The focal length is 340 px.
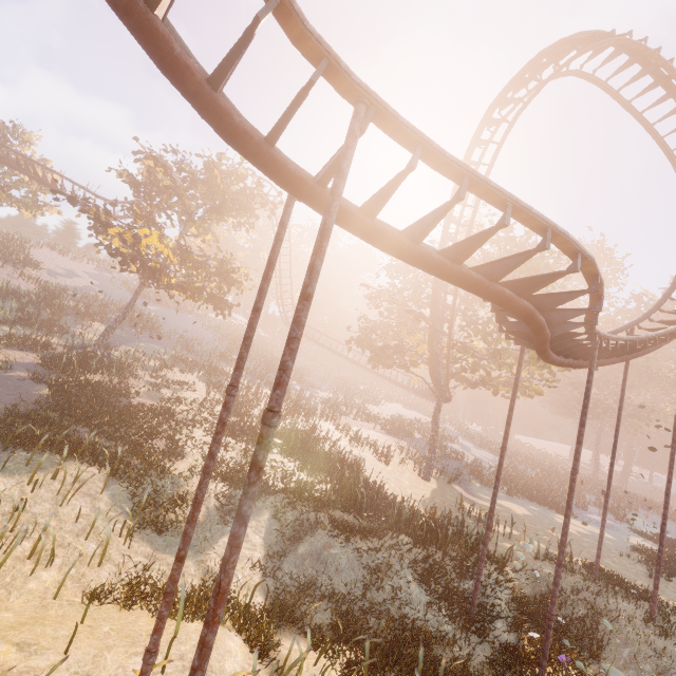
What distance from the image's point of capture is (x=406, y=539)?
513 inches

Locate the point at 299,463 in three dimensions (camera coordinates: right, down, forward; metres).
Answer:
(-2.15, 6.97, 18.83)

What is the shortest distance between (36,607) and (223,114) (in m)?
10.2

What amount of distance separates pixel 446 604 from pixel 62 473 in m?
13.2

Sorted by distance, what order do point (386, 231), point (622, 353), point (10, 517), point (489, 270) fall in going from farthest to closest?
point (622, 353) → point (10, 517) → point (489, 270) → point (386, 231)

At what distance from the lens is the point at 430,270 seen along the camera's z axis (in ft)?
19.0

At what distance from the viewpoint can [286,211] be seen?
19.4ft

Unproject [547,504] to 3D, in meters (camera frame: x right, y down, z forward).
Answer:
(18.20, 14.44, 29.34)

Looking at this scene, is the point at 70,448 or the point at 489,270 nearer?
the point at 489,270

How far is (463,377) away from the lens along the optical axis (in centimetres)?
2941

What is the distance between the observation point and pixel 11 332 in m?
20.6

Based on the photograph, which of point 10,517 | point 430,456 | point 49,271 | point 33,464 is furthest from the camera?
point 49,271

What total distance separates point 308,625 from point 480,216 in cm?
2818

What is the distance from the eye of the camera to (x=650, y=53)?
1395cm

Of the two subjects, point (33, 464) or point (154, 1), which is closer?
point (154, 1)

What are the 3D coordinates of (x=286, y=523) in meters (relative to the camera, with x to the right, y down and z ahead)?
(-1.92, 6.96, 12.69)

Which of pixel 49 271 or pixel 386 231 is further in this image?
pixel 49 271

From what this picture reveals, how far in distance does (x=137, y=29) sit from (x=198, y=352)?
30.7 metres

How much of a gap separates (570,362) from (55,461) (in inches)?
689

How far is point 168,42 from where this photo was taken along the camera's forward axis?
379 cm

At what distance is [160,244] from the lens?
1886cm

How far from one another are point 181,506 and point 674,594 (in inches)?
927

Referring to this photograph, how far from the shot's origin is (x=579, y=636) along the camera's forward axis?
466 inches
